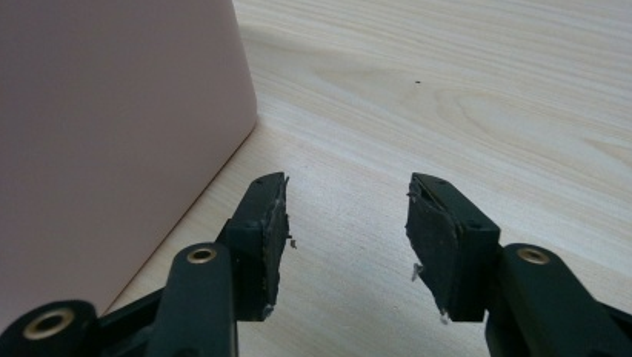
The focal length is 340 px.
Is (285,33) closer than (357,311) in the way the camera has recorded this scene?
No

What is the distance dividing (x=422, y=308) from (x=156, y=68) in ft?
0.442

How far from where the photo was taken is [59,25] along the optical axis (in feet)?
0.269

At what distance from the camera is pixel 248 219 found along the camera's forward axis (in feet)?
0.247

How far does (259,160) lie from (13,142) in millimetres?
106

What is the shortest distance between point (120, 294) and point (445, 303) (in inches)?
5.27

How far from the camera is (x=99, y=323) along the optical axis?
59mm

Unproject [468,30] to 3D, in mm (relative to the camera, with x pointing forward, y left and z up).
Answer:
(230, -106, 103)

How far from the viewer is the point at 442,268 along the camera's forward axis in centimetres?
7.8

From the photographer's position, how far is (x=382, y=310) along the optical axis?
13.6 cm

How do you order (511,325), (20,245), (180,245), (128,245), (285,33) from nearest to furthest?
(511,325), (20,245), (128,245), (180,245), (285,33)

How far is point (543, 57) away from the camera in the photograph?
0.692 feet

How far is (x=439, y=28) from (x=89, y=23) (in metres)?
0.215

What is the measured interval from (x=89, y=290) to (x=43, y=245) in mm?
33

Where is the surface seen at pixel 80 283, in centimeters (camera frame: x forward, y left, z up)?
(12.2, 8.6, -3.8)

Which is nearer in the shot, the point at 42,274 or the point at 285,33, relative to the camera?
the point at 42,274

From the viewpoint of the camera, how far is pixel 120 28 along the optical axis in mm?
96

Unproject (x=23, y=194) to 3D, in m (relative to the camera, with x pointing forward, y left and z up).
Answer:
(0.091, 0.080, -0.004)

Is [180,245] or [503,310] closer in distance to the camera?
[503,310]

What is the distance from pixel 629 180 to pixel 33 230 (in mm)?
246

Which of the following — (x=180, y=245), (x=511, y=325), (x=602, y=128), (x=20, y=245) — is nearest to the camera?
(x=511, y=325)

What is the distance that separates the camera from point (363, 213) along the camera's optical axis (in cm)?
16.0

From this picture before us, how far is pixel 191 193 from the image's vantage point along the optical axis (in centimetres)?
16.0
